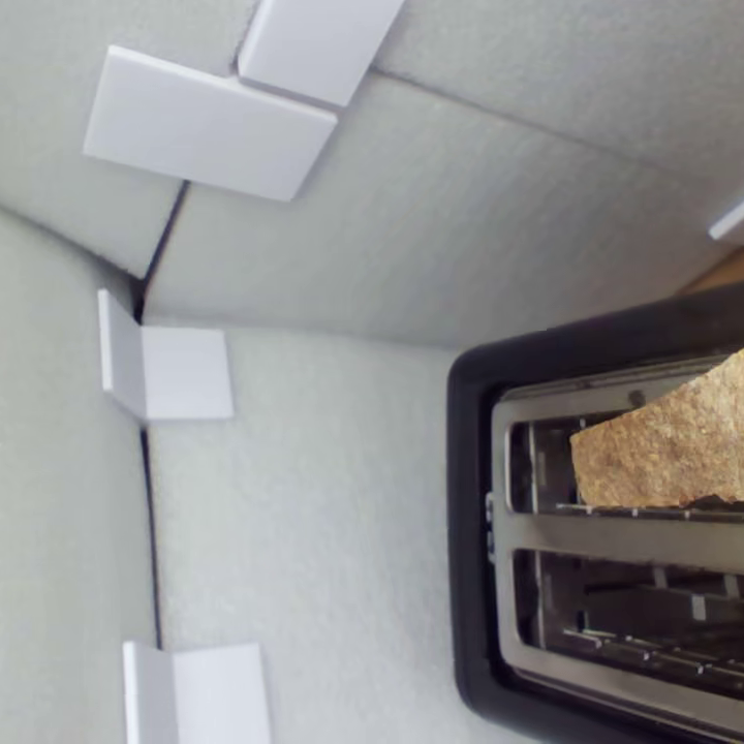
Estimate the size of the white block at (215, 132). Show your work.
Real span ≈ 12.0 cm
Edge pixels: (95, 99), (315, 160)
Span in the image = √((315 - 95)² + (160 - 99)²) = 228 px
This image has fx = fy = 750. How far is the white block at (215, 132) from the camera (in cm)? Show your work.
Distance from the camera = focal length × real span / span in the image = 750 × 12.0 / 228 = 39.5 cm
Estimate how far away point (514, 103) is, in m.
0.442
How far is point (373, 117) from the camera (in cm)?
43.0
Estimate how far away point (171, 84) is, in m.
0.379
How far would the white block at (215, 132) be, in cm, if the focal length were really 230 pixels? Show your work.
Distance from the camera = focal length × real span / span in the image = 230 × 12.0 / 228 = 12.1 cm
